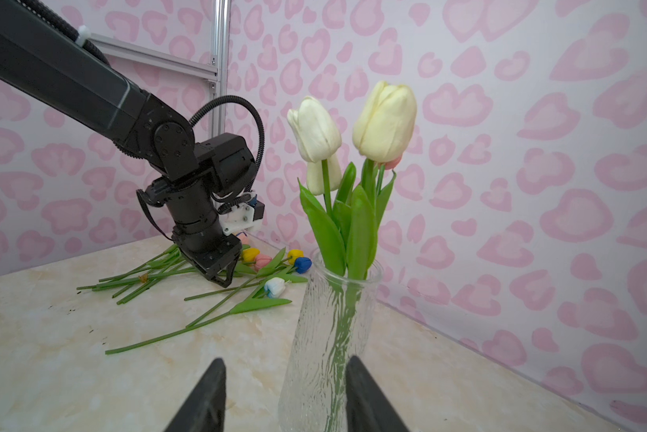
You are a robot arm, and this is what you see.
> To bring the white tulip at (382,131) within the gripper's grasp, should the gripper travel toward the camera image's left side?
no
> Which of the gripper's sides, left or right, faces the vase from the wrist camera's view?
right
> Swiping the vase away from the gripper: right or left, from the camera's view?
right
